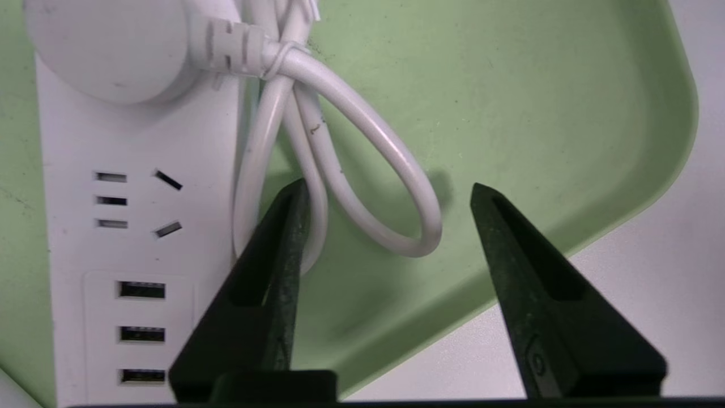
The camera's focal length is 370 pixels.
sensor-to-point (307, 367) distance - 15 centimeters
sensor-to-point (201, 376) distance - 7 centimeters
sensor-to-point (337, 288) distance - 14 centimeters
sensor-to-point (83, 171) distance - 10 centimeters
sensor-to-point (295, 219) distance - 11 centimeters
